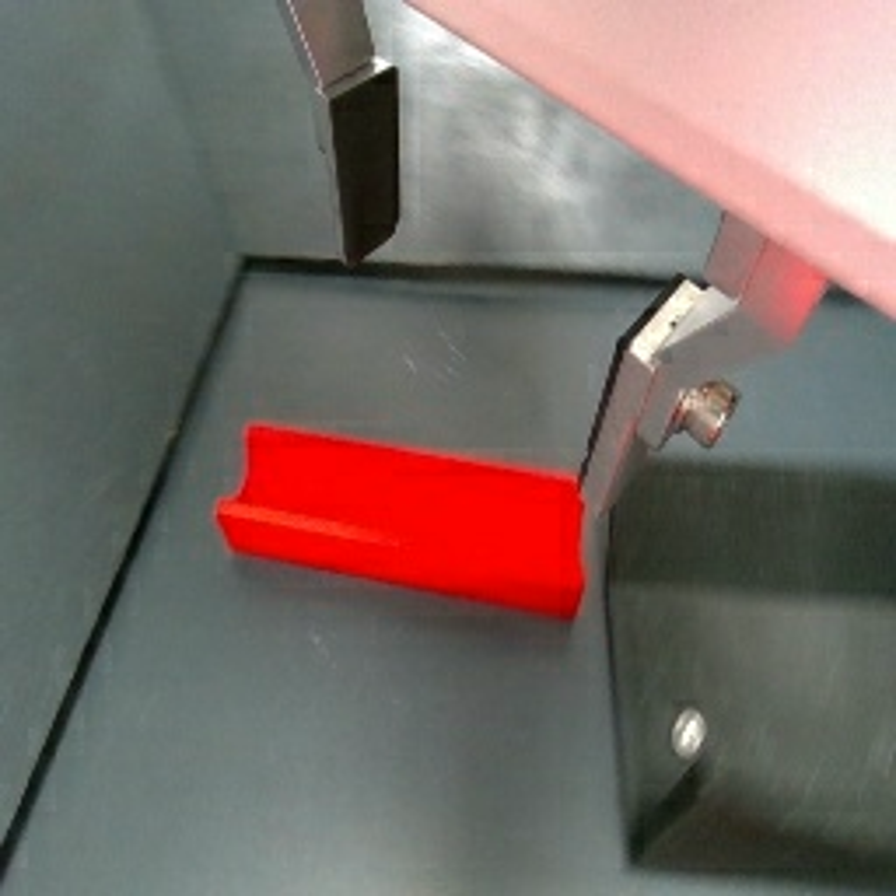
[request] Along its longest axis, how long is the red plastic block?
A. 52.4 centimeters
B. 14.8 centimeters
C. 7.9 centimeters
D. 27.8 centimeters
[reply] B.
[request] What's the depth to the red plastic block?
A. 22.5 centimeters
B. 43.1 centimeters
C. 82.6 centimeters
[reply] A.
